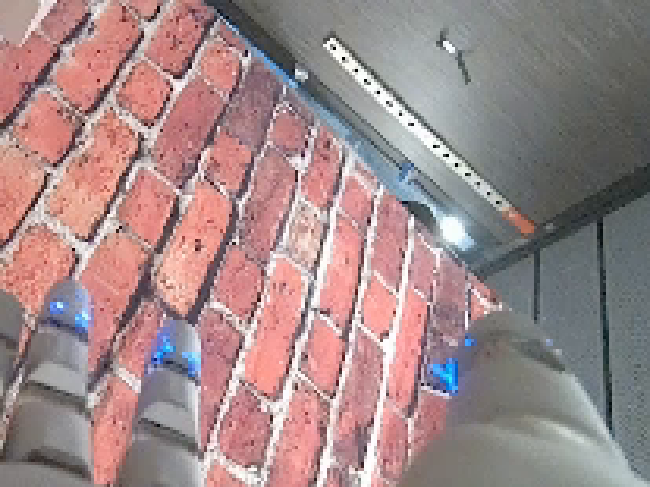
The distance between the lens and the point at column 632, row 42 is 2.06 m.
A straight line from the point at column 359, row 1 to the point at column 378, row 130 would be 0.37 m long.
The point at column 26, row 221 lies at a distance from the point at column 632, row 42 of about 1.79 m.
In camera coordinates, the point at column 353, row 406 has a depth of 0.87 m.
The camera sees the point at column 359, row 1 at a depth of 2.06 m.
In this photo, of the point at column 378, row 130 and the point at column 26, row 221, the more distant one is the point at column 378, row 130.
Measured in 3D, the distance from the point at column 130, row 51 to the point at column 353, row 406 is 0.49 m.
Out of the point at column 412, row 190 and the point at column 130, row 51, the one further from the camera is the point at column 412, row 190.
